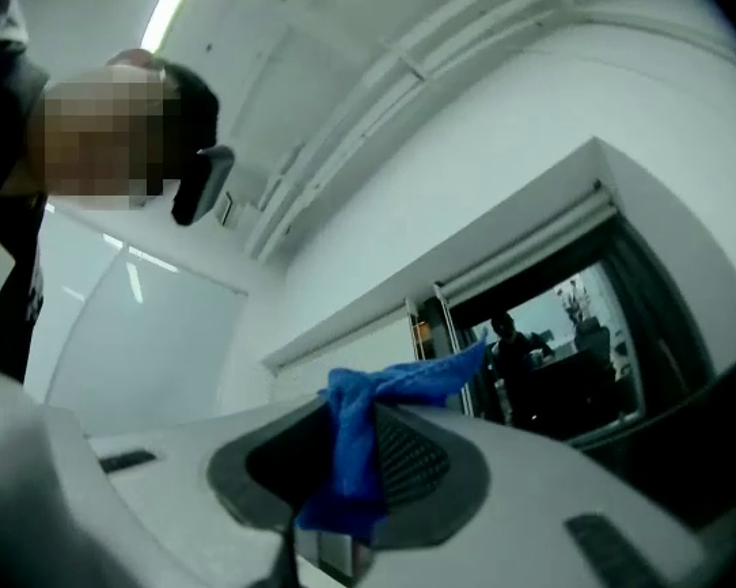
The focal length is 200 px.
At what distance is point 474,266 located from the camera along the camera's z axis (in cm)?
69.9

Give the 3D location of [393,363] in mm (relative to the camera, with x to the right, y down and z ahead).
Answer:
(98, 267, 769)

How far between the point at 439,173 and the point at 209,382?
184.8cm

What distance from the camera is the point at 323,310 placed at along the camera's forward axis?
3.330 feet

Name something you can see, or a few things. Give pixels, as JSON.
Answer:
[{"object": "blue cloth", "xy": [357, 439]}]

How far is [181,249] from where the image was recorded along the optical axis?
1.329m

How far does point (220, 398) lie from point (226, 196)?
1.725 metres

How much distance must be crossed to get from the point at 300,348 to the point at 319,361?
7.03 inches

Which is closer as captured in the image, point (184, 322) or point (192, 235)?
point (184, 322)

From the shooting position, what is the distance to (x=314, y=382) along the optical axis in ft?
3.549

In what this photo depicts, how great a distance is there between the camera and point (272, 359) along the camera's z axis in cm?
140.0

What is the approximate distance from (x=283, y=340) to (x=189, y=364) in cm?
72.0

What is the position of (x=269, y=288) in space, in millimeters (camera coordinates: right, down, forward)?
(-945, -54, 1849)

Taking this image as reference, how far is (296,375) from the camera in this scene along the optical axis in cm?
126.5

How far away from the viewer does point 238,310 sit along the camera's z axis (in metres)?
1.536

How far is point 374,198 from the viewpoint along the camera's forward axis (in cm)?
116.1

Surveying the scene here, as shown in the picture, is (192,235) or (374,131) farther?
(192,235)

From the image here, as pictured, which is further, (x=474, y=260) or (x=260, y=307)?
(x=260, y=307)
